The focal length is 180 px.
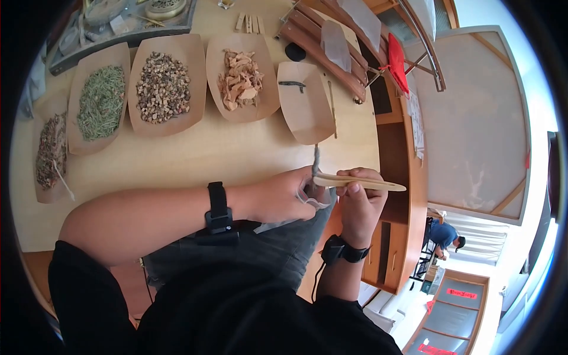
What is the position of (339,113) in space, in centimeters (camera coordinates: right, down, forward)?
(13.3, -15.9, 42.2)

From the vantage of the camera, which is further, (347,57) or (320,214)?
(320,214)

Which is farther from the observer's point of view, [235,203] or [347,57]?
[347,57]

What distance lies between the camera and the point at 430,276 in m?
1.641

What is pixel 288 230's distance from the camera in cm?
50.7

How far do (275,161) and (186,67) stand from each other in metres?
0.233

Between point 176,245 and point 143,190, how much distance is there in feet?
0.676

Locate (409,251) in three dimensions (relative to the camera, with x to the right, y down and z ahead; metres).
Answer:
(0.653, 0.393, 0.737)

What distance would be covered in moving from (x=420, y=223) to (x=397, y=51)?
91.8 cm

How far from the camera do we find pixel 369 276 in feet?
3.079

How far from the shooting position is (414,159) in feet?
2.101

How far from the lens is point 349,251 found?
0.325 metres

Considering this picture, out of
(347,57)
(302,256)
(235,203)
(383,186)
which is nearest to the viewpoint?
(235,203)

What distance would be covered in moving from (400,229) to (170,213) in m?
0.942

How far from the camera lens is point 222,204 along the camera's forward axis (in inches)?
8.61

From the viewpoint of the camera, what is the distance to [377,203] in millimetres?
279

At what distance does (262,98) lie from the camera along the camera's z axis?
29.7 centimetres

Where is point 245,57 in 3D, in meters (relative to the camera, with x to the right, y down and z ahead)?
(-0.074, -0.218, 0.271)

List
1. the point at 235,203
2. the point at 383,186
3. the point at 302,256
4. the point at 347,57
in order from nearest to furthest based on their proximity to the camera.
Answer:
1. the point at 235,203
2. the point at 383,186
3. the point at 347,57
4. the point at 302,256

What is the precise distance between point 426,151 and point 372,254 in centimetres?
66.7

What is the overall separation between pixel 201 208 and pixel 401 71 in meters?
0.512

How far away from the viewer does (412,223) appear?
686 mm

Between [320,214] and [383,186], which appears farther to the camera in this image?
[320,214]
